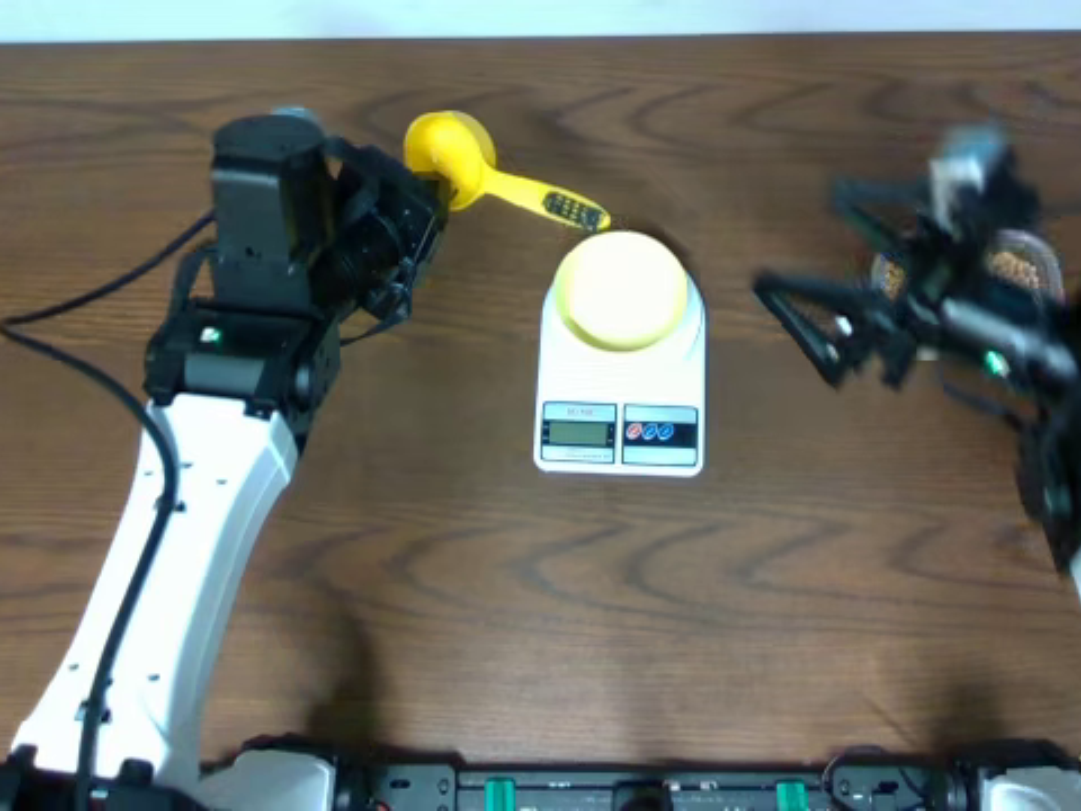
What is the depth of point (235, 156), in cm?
51.3
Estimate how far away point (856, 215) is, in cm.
64.6
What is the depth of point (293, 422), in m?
0.521
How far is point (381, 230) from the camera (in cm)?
62.5
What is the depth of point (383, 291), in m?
0.672
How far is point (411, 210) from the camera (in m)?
0.627
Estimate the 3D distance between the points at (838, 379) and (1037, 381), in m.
0.104
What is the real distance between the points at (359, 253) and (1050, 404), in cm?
40.0
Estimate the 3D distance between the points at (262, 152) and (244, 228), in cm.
4.0
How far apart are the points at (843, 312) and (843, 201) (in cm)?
12.2
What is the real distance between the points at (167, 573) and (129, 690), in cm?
5.1
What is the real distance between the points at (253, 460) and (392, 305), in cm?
22.0
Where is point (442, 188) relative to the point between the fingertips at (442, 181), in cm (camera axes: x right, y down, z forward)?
0.2, 0.9, -1.8
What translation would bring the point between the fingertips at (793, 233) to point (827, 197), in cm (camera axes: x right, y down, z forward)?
2.8, -2.7, 2.8
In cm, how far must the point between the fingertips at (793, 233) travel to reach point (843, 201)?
4.9
